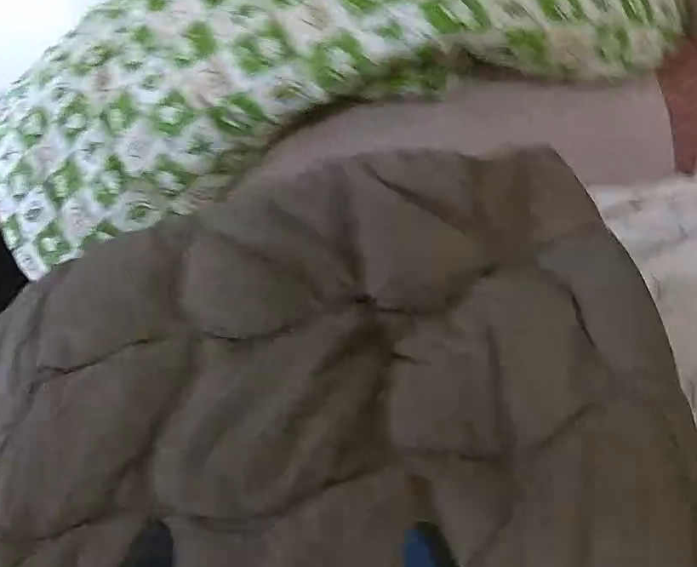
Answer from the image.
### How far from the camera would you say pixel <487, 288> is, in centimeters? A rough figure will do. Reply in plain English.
I'd estimate 25 centimeters.

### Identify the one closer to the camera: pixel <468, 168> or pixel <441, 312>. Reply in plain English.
It's pixel <441, 312>.

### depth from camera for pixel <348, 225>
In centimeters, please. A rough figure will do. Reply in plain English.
Roughly 28 centimeters.

